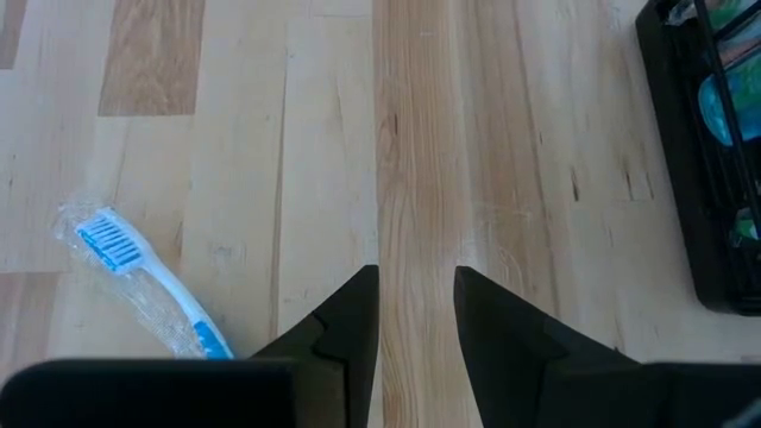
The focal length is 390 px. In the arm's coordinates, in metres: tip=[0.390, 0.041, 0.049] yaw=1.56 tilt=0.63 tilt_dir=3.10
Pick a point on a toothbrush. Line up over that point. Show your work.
Toothbrush: pixel (123, 250)
Where the gripper would land: (402, 295)
Error right in the picture ≈ -0.114 m
Error up in the picture ≈ 0.017 m
Picture right, in the arm's axes = (cos(yaw), sin(yaw)) = (cos(1.56), sin(1.56)) = (0.011, 1.000)
Picture up, in the arm's axes = (-sin(yaw), cos(yaw)) = (-1.000, 0.011)
Move = error right × picture right + error up × picture up = -0.114 × (0.011, 1.000) + 0.017 × (-1.000, 0.011) = (-0.018, -0.114) m
Target = tip + move = (0.390, 0.041) + (-0.018, -0.114) = (0.372, -0.073) m
Length of the move = √((-0.018)² + (-0.114)²) = 0.115 m
Lined up before the move (within 0.02 m)? 0.115 ≥ 0.02, so no
